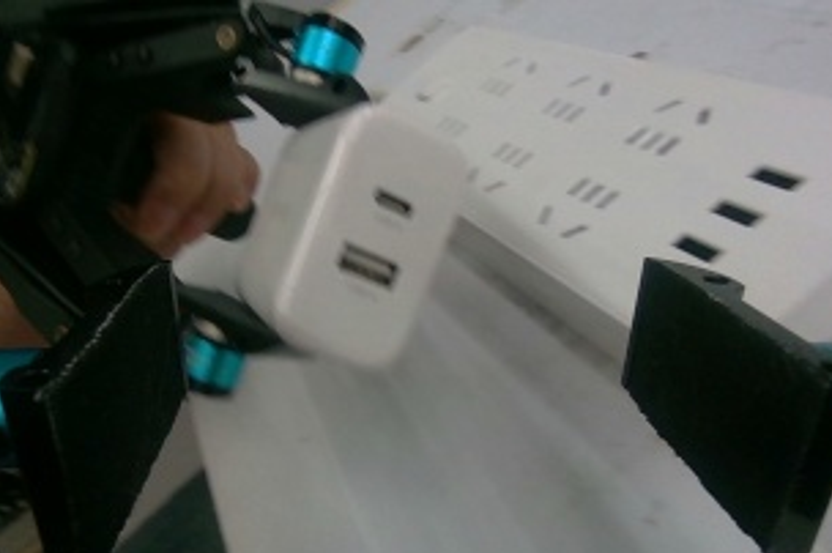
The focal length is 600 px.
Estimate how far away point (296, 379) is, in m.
0.258
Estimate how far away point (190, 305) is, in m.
0.141
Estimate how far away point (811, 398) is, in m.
0.069
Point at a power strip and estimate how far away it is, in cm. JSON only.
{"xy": [641, 157], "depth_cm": 18.7}
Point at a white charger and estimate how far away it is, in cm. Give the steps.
Pixel: (368, 176)
Opposite edges: (301, 346), (397, 116)
Apparent size = √((397 - 301)² + (346 - 116)²) = 249 px
Real size ≈ 5.0 cm
Depth = focal length · real size / apparent size = 600 · 5.0 / 249 = 12.0 cm
